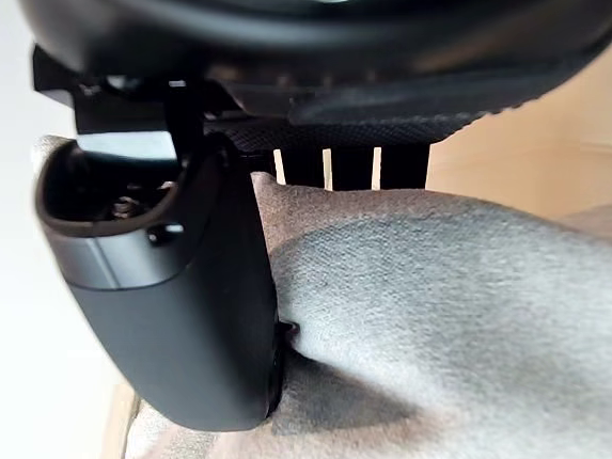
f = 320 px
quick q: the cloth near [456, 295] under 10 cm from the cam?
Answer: Yes
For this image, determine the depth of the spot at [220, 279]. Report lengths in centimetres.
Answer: About 5.9 cm
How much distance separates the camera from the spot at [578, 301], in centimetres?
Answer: About 6.9 cm
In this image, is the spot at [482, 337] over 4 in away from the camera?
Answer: No
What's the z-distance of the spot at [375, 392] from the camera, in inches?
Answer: About 3.0 in
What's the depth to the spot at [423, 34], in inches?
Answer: About 1.7 in
